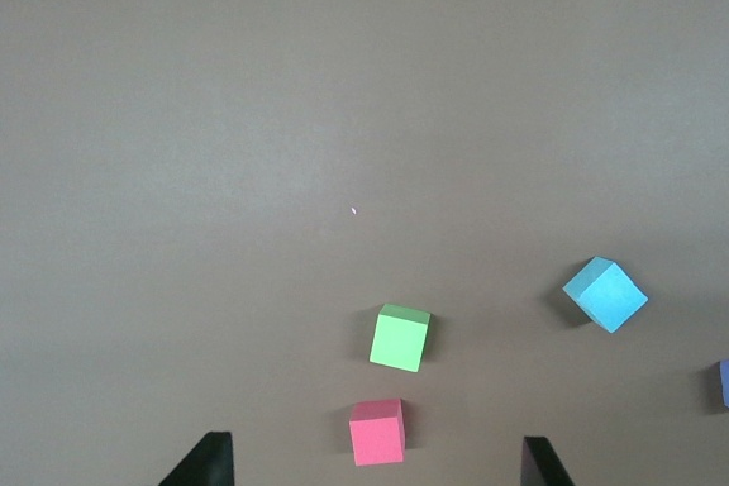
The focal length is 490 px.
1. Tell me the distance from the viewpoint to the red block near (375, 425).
0.609 m
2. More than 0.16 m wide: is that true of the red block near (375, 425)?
No
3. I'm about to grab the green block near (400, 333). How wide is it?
0.060 m
